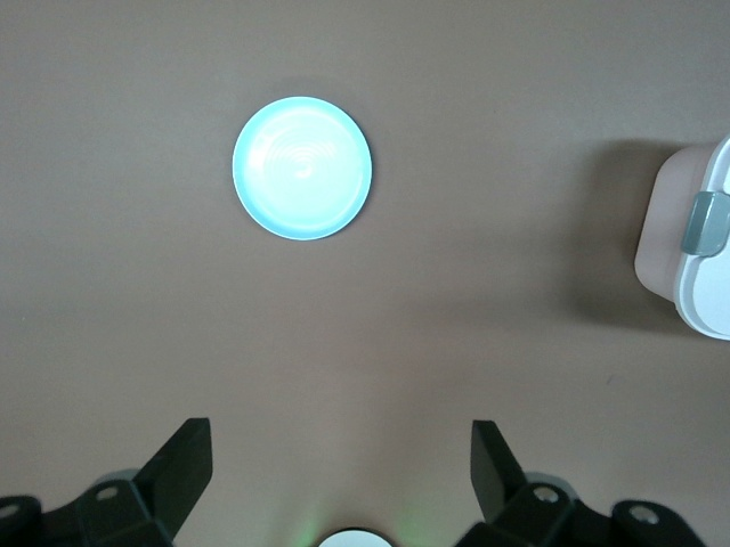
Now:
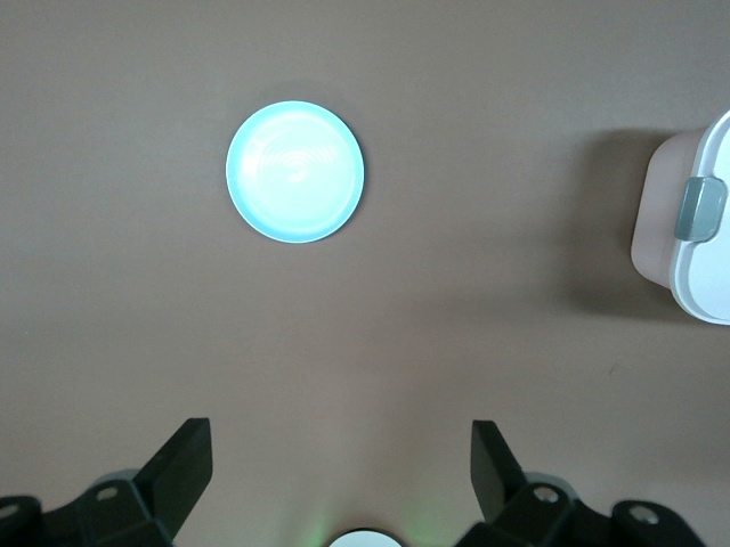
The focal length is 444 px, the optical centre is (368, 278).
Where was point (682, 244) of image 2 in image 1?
[688, 258]
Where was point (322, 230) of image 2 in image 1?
[326, 228]
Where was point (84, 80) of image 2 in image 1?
[92, 66]
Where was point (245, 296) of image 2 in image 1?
[246, 291]
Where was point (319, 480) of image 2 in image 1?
[313, 478]
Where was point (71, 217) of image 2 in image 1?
[73, 204]
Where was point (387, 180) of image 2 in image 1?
[394, 180]
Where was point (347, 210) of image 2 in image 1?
[353, 209]
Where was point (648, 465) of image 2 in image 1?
[641, 475]
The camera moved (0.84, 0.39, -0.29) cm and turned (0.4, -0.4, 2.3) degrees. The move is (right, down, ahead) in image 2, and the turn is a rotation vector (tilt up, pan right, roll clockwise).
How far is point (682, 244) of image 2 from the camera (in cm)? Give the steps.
In image 1: (688, 258)
Lens distortion: small
Corrected for the turn = (688, 258) rotated by (-0.4, 0.4, -2.3) degrees = (692, 248)
Disparity in x = 692 - 682 = 10 px
Pixels from centre = 692 - 368 = 324 px
Depth = (focal length * move right - pixels from centre * move ahead) / disparity = (444 * 0.84 - 324 * (-0.29)) / 10 = (372.96 - (-93.96)) / 10 = 466.92 / 10 = 46.7 cm
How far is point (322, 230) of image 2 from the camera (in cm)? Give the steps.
In image 1: (326, 228)
Lens distortion: small
Corrected for the turn = (326, 228) rotated by (-0.4, 0.4, -2.3) degrees = (327, 233)
Disparity in x = 327 - 322 = 5 px, too small to triangulate
Depth by eye ~ 60.9 cm
